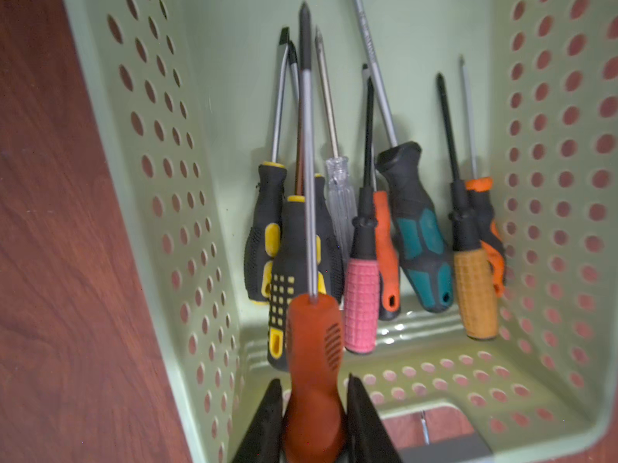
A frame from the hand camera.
Input: Is the point at [144, 377] out past 34 cm from the camera?
Output: No
Input: From where this photo was taken, how far away is the point at [167, 143] in cm? Number only.
Output: 13.5
Input: Depth check: is the point at [616, 335] in front of the point at [267, 38] from the camera's point of view?
Output: Yes
Input: the point at [287, 54] vs the point at [90, 427], which is further away
Output: point at [90, 427]
